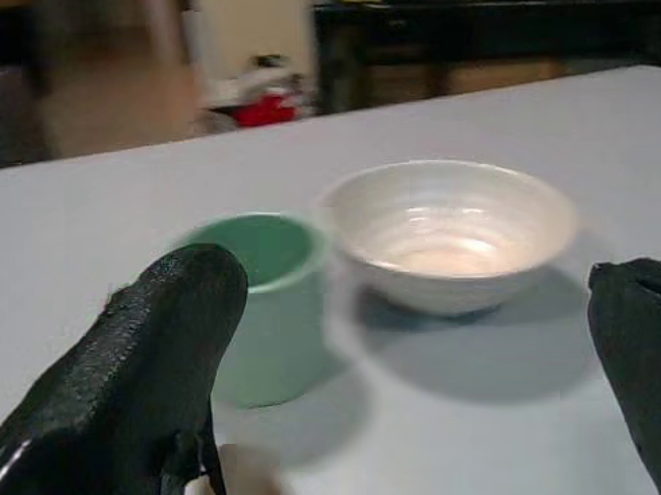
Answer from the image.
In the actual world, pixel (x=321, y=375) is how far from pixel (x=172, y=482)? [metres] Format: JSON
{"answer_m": 0.237}
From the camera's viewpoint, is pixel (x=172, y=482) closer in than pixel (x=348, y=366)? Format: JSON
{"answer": true}
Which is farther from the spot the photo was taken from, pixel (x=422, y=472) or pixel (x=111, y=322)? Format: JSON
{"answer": "pixel (x=422, y=472)"}
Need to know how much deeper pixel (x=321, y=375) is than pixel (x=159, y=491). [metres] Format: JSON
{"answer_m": 0.236}
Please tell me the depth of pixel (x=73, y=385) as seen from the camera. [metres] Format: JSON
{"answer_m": 0.063}
